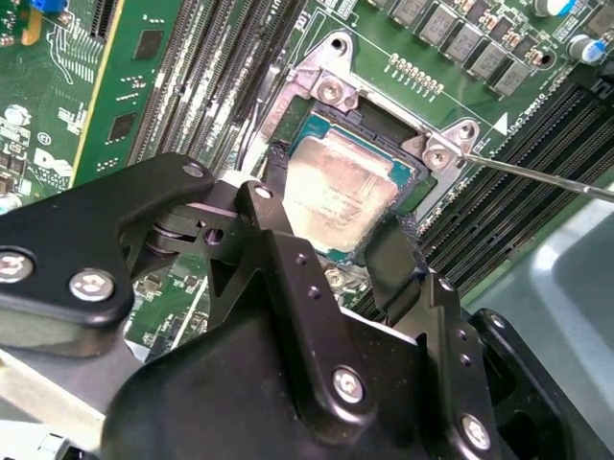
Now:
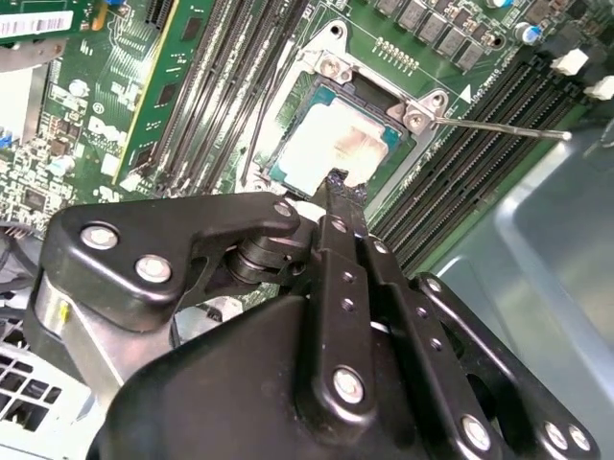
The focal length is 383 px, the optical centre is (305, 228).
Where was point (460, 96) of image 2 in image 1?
[493, 126]
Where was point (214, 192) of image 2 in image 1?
hidden
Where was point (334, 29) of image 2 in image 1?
[335, 43]
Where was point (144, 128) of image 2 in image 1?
[94, 168]
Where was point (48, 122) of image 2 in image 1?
out of view
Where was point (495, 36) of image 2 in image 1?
[543, 53]
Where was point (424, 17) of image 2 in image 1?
[453, 29]
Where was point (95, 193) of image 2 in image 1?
hidden
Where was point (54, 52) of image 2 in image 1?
out of view
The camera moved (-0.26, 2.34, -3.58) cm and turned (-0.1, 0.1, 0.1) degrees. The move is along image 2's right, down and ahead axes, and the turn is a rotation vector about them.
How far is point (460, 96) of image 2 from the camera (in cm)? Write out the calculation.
Match in image 1: (493, 126)
Lens distortion: small
Corrected for the turn = (493, 126) rotated by (0.1, -0.1, -0.1) degrees = (492, 125)
Shift in x = 492 - 460 = 32 px
Pixels from centre = 492 - 305 = 187 px
Depth = (focal length * move right - pixels from centre * move ahead) / shift = (383 * (-0.26) - 187 * (-3.58)) / 32 = (-99.58 - (-669.46)) / 32 = 569.88 / 32 = 17.8 cm
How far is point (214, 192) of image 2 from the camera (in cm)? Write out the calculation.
Match in image 1: hidden, so can't triangulate
Depth by eye: about 20.7 cm
